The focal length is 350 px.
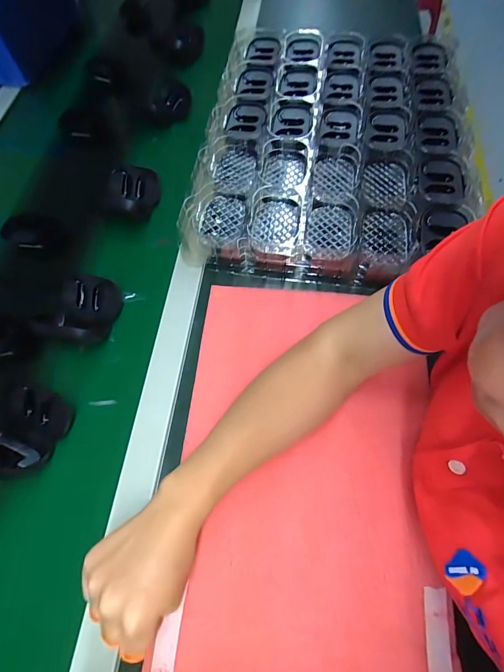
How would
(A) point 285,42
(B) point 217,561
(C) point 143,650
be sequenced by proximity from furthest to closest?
(A) point 285,42 → (B) point 217,561 → (C) point 143,650

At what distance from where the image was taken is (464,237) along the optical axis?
10.97 inches

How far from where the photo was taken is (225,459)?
328 mm

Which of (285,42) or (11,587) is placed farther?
(285,42)

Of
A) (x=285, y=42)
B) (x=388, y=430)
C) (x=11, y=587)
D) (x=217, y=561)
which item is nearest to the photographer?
(x=217, y=561)

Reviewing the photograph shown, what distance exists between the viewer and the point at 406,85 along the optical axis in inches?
23.55

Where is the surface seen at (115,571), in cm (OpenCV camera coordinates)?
(-10.5, 18.3, 27.0)

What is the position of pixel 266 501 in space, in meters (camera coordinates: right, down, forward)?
(0.015, 0.168, 0.354)

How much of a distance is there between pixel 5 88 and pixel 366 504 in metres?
0.995

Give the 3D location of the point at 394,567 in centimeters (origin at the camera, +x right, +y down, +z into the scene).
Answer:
(13.4, 21.8, 32.9)

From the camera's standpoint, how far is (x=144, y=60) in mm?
758

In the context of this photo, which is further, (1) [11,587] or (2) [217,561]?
(1) [11,587]

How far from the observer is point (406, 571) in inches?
12.90

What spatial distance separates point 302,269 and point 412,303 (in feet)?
0.634

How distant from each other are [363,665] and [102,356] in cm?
43.6

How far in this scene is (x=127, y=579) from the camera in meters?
0.264

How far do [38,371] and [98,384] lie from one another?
0.074 meters

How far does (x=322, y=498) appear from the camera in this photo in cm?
35.5

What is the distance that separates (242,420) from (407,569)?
208 mm

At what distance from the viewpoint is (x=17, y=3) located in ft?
2.230

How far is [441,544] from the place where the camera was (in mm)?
269

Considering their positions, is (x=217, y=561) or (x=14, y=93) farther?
(x=14, y=93)

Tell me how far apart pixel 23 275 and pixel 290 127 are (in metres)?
0.462
